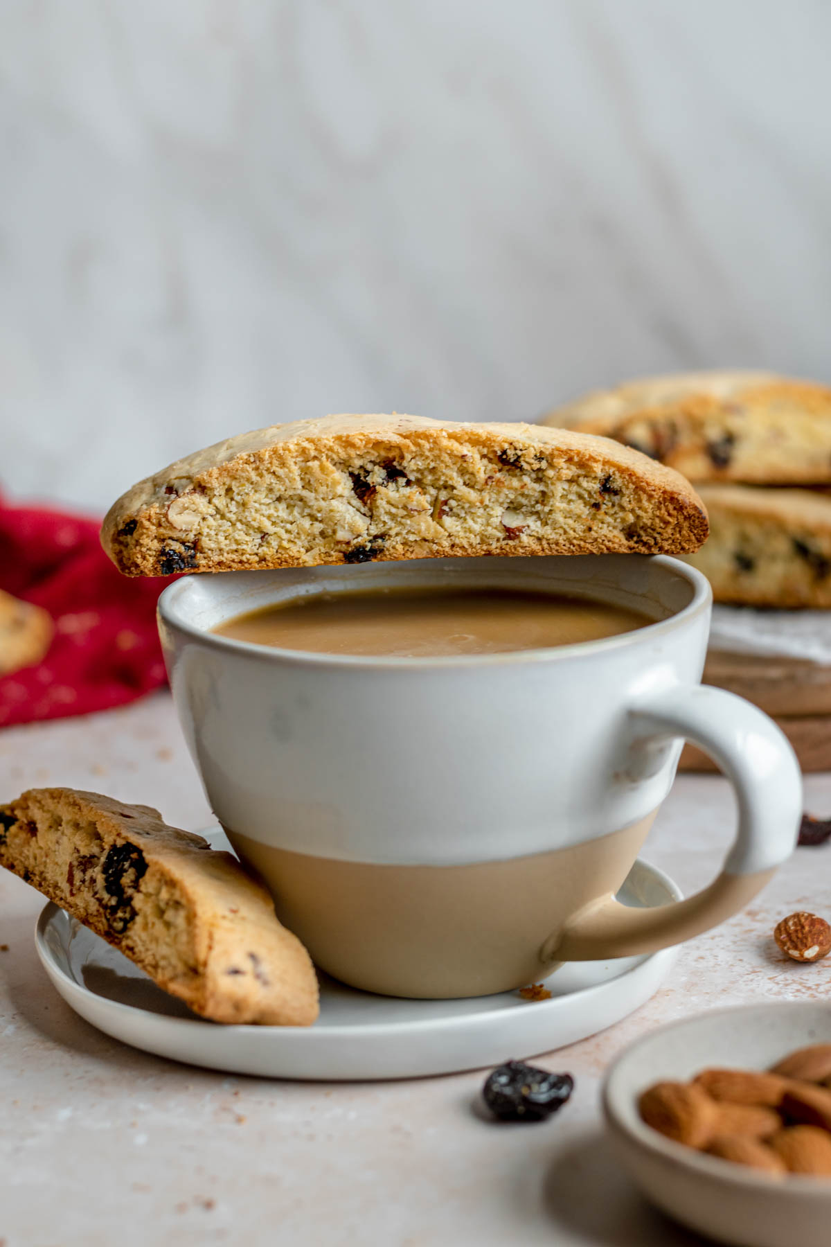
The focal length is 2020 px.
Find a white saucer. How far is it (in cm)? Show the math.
Position in the image: (354, 1013)
Edge pixels: (80, 1013), (653, 993)
Apparent span = sqrt((653 - 80)**2 + (1013 - 993)**2) = 573 px
Real span ~ 12.8 cm
Distance = focal length * real span / apparent span = 2020 * 12.8 / 573 = 45.1 cm
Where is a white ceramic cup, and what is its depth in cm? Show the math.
Position in the image: (472, 774)
Edge pixels: (193, 749), (796, 799)
Apparent span = sqrt((796 - 193)**2 + (799 - 749)**2) = 605 px
Real span ~ 13.3 cm
Distance = focal length * real span / apparent span = 2020 * 13.3 / 605 = 44.4 cm
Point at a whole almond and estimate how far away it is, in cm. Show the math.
Position in the image: (744, 1086)
Edge pixels: (693, 1080), (787, 1090)
Apparent span = sqrt((787 - 693)**2 + (1090 - 1080)**2) = 95 px
Real span ~ 1.9 cm
Distance = focal length * real span / apparent span = 2020 * 1.9 / 95 = 40.4 cm
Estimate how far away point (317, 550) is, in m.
0.49
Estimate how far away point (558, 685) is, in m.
0.43
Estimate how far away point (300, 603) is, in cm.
52.3
